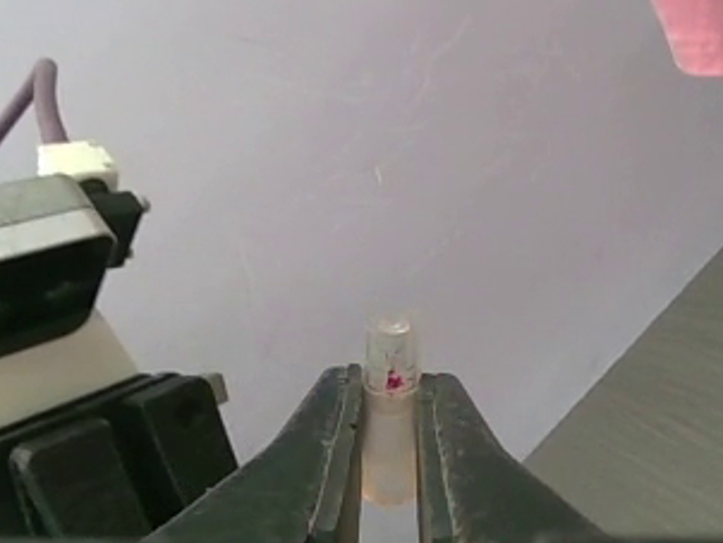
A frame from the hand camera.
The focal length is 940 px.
Operator: Estimate the extra distance from the camera to the point at (659,312) compared with the point at (432,489). Report lengths in cm.
Robot: 79 centimeters
Operator: For this image, determine the depth of the point at (379,309). Report lengths in cm.
Robot: 83 centimeters
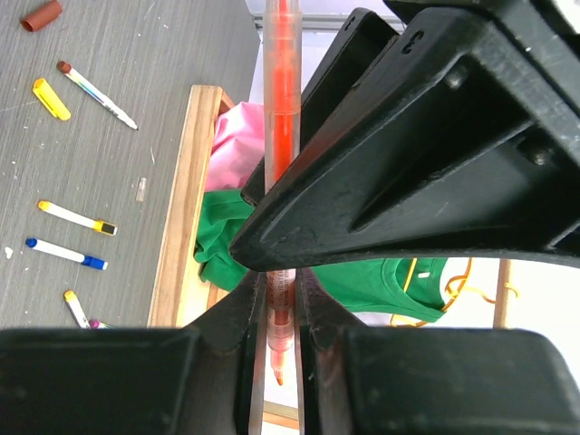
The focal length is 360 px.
Operator: For this image, determine the depth of the point at (233,226). Report lengths in cm.
Robot: 67 centimeters
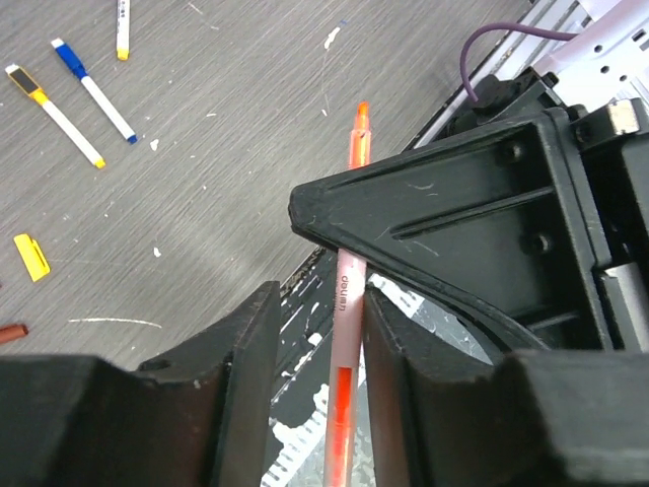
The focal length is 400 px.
Operator: For this image, determine the depth of the point at (11,212). Report lengths in cm.
Robot: 35 centimeters
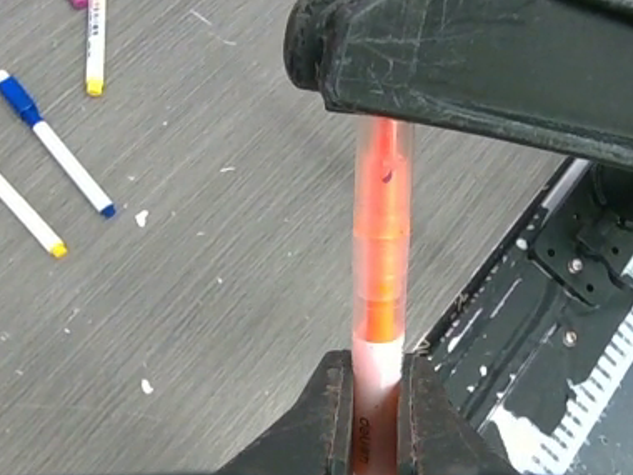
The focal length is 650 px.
Operator: For this image, determine the depth of the point at (145,285). Report lengths in cm.
Robot: 42 centimeters
